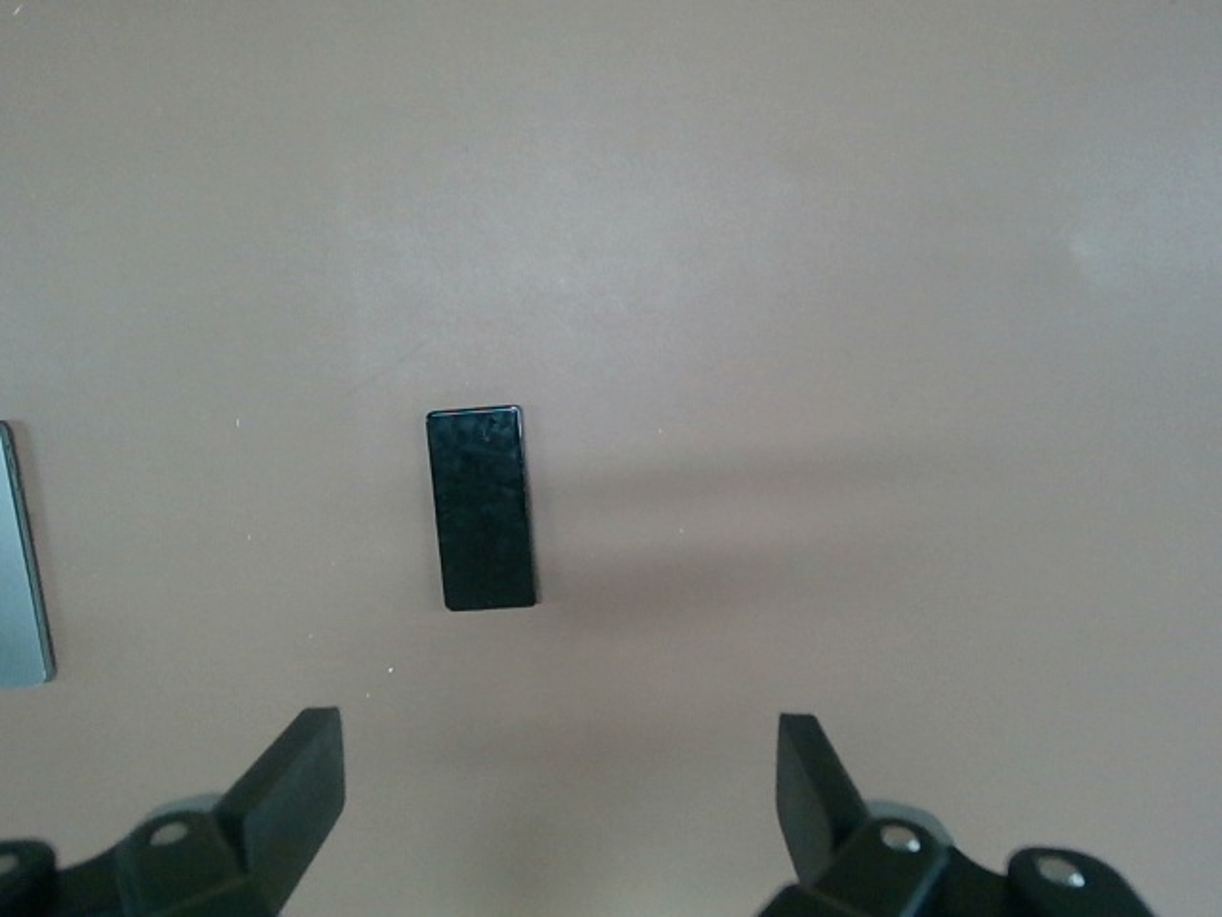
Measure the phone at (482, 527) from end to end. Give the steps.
True size ≈ 15.6 cm
Opposite edges: (472, 410), (490, 608)
Apparent size = sqrt((490 - 472)^2 + (608 - 410)^2) = 199 px
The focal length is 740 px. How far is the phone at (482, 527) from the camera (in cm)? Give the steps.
Distance = focal length * true size / apparent size = 740 * 15.6 / 199 = 58.0 cm
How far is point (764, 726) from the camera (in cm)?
60.4
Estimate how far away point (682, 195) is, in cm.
54.6
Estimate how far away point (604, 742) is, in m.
0.605
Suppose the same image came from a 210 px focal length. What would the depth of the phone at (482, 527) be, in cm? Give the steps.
Distance = focal length * true size / apparent size = 210 * 15.6 / 199 = 16.5 cm
